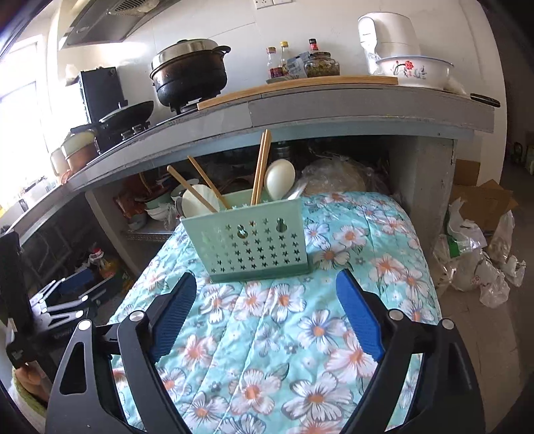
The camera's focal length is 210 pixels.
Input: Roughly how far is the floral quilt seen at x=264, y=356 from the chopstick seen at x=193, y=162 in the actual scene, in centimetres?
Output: 32.2
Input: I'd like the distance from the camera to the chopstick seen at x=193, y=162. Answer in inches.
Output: 13.0
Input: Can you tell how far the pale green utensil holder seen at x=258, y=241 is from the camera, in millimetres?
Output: 314
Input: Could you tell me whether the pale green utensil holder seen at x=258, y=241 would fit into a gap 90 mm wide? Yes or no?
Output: no
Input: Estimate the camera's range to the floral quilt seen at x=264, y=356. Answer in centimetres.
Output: 22.8
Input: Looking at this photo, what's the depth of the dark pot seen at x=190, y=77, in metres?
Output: 0.515
